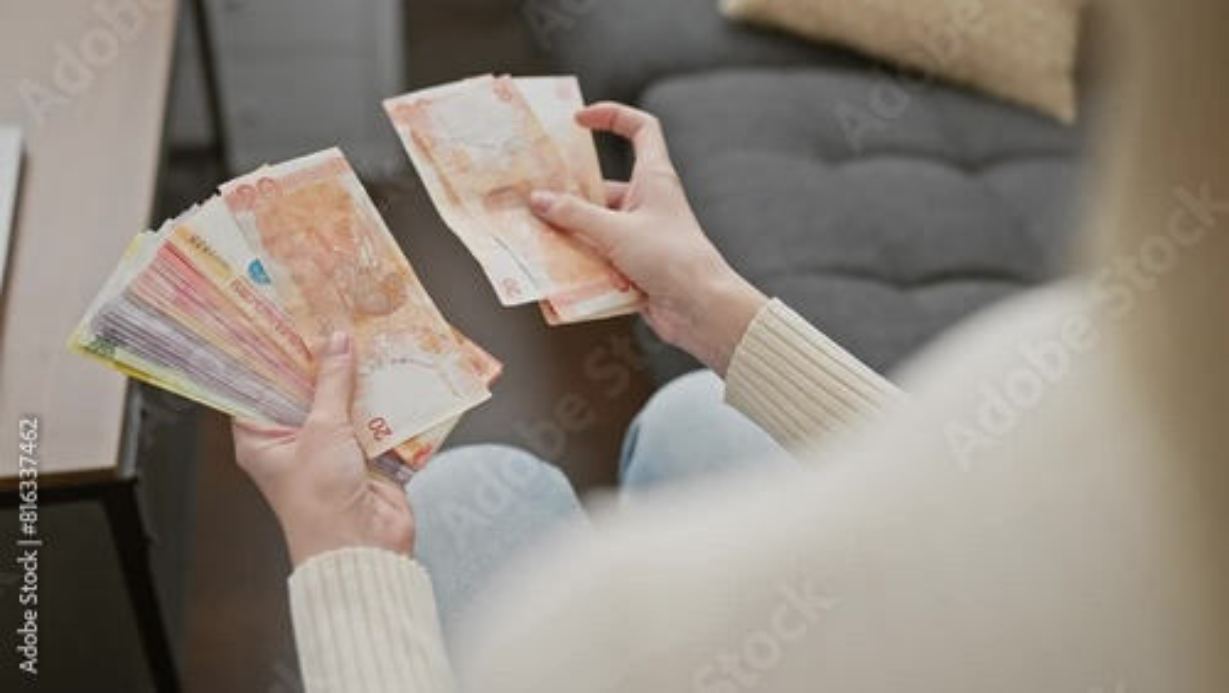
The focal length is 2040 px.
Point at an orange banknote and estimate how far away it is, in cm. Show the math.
Location: (355, 296)
Opposite edges: (271, 168), (441, 423)
Size in pixels = √((441 − 271)² + (423 − 168)²) = 306 px
True size ≈ 15.0 cm
Depth = focal length × true size / size in pixels = 2040 × 15.0 / 306 = 100.0 cm
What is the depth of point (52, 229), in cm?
107.2
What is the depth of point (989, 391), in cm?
80.5
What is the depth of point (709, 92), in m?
1.323
